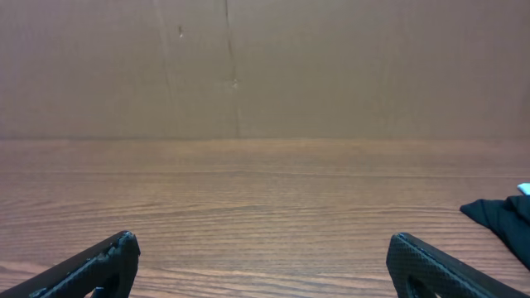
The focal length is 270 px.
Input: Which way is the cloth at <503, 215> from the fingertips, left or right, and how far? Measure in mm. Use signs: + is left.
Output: -303
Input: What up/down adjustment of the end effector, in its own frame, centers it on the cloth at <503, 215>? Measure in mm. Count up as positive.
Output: -147
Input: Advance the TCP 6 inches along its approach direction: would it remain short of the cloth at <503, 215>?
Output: yes
